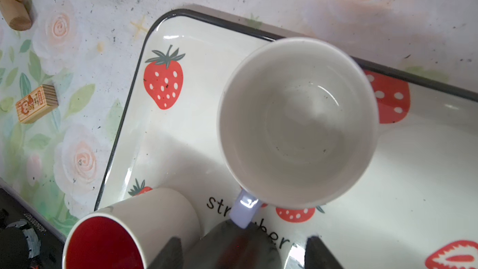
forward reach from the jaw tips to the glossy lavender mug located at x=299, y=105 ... 0.128 m
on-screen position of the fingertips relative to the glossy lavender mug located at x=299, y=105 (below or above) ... Below
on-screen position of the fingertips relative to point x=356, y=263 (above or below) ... Above
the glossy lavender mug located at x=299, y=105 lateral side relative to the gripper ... Right
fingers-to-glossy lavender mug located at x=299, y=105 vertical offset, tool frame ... Up: 0.004 m
